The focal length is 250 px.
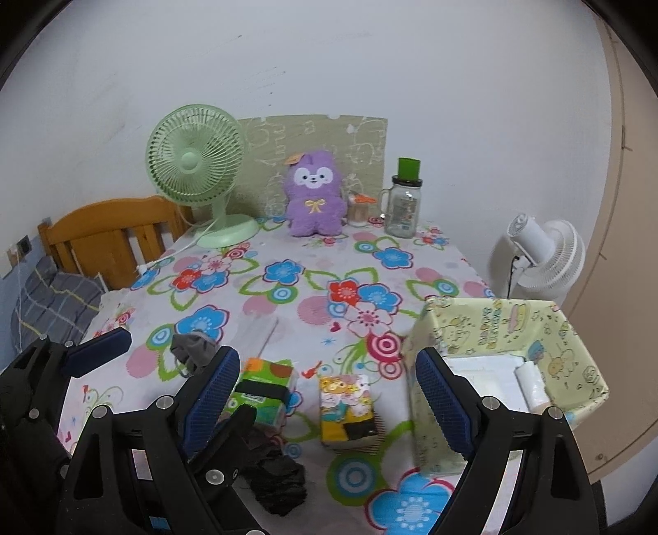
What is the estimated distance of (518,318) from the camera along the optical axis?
0.766 ft

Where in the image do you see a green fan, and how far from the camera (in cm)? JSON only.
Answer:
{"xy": [198, 164], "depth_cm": 39.3}

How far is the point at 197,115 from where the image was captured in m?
0.35

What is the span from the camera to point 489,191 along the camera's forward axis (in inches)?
25.10

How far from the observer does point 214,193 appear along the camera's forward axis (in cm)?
45.9

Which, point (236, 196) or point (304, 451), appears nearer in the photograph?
point (304, 451)

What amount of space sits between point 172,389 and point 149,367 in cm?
5.6

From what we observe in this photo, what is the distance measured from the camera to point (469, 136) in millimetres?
550

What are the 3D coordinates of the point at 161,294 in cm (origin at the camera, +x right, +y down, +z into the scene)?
(-30.2, 2.2, 39.0)

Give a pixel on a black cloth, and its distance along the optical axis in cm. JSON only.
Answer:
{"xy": [276, 478], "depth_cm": 15.2}

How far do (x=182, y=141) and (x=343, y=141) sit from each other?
1.292ft

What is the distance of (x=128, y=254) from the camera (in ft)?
2.30

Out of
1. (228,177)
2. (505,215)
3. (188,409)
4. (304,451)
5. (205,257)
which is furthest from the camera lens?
(505,215)

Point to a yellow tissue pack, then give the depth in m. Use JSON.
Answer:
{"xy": [348, 407], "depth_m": 0.218}

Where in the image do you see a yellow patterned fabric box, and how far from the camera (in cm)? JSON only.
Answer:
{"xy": [510, 329], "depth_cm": 24.1}

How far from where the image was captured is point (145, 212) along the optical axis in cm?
61.6

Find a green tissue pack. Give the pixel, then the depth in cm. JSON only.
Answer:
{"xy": [263, 391], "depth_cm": 23.0}

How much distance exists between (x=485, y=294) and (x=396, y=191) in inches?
11.63

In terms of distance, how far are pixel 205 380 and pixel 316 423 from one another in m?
0.18

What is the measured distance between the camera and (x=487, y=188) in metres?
0.63

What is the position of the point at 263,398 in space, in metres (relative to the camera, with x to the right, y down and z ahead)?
(-0.061, 0.113, 0.222)

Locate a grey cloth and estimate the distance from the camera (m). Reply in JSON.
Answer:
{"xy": [193, 350], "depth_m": 0.247}

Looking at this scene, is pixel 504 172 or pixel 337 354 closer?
pixel 337 354
